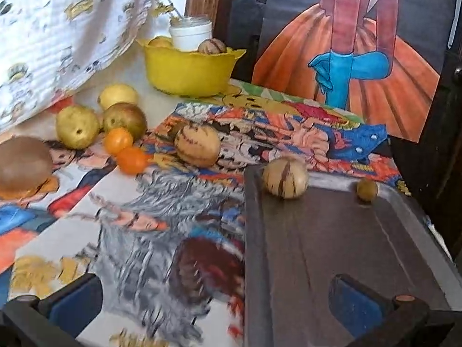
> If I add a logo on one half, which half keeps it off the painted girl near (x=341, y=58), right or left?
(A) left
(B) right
A
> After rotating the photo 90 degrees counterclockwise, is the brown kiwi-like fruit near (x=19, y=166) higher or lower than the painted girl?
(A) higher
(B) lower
B
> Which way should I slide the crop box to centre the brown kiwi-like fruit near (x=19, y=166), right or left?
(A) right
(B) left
B
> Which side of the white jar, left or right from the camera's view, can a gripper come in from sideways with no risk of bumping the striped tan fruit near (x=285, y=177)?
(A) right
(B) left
B
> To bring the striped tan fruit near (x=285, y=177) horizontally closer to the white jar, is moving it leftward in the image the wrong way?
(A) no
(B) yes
A
